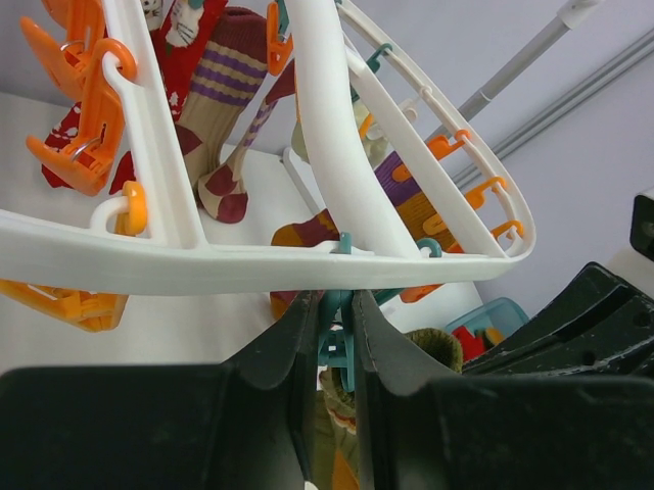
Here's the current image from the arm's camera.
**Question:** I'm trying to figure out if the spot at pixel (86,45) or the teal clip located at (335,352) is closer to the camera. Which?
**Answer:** teal clip located at (335,352)

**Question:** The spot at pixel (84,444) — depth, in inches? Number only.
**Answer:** 1.2

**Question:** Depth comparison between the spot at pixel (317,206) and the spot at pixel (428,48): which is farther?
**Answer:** spot at pixel (317,206)

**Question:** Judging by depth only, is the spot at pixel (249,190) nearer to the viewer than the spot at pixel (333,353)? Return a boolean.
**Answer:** false

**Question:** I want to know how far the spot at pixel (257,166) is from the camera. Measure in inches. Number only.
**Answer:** 28.0

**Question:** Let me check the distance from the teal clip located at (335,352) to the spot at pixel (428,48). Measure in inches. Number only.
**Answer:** 23.6

